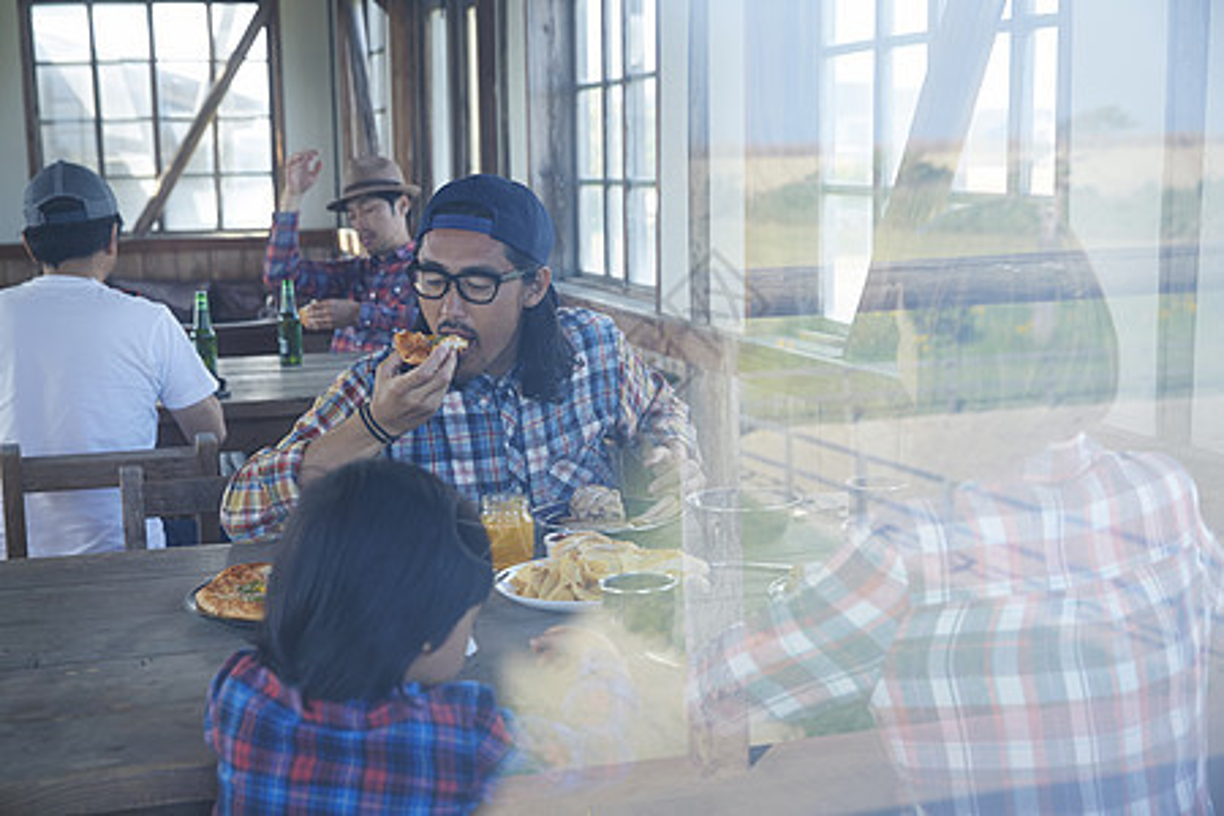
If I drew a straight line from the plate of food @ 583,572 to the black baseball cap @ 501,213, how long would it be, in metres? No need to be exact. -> 0.7
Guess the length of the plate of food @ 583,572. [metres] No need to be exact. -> 0.3
